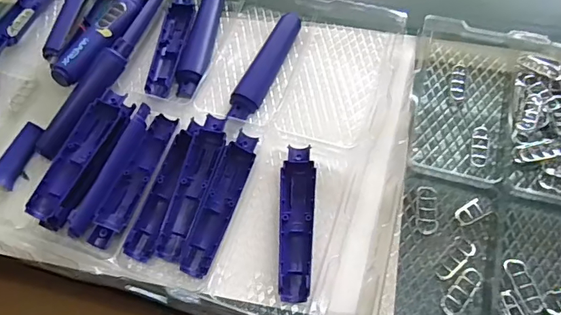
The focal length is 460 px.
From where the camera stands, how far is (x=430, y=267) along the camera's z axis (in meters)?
0.467

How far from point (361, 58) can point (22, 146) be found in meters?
0.429

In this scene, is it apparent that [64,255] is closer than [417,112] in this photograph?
Yes

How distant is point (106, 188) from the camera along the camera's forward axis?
20.15 inches

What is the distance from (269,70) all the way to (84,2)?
11.25 inches

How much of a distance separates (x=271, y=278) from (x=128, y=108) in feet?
0.866

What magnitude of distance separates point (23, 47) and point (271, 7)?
343 millimetres

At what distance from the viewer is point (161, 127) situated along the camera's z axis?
552 millimetres

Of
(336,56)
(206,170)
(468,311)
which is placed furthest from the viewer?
(336,56)

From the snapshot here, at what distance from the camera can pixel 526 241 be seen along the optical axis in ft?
1.557

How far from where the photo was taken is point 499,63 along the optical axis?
0.575 m

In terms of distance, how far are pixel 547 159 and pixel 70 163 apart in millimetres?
530

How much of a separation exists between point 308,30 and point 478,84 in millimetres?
229

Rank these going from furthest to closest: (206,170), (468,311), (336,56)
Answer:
1. (336,56)
2. (206,170)
3. (468,311)

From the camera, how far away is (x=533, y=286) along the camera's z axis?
44.9cm

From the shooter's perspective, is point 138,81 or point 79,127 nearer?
point 79,127

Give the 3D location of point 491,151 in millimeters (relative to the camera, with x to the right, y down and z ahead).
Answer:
(240, -7, 522)

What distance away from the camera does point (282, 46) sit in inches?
23.22

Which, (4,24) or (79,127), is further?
(4,24)

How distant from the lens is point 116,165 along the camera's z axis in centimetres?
52.3

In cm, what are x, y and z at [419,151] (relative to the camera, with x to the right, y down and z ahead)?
(16.1, -0.7, 53.3)

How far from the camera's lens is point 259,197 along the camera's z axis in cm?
51.2

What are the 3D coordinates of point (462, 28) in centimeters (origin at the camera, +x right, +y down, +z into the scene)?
(23.4, -16.5, 58.8)
